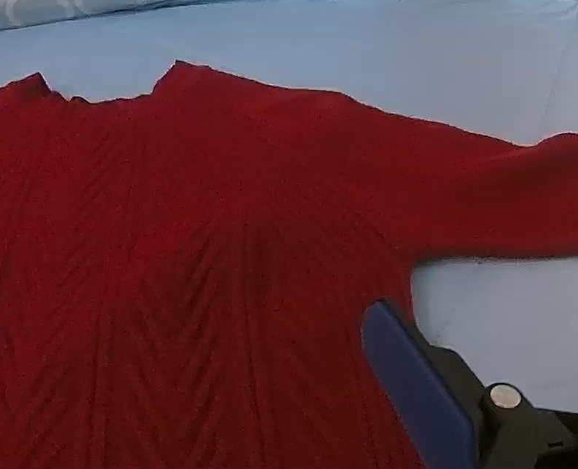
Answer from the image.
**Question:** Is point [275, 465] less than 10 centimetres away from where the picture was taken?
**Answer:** no

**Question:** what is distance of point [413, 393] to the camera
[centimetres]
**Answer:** 9.6 centimetres

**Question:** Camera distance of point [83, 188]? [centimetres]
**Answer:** 27.9 centimetres

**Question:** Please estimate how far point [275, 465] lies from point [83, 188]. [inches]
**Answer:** 8.4 inches

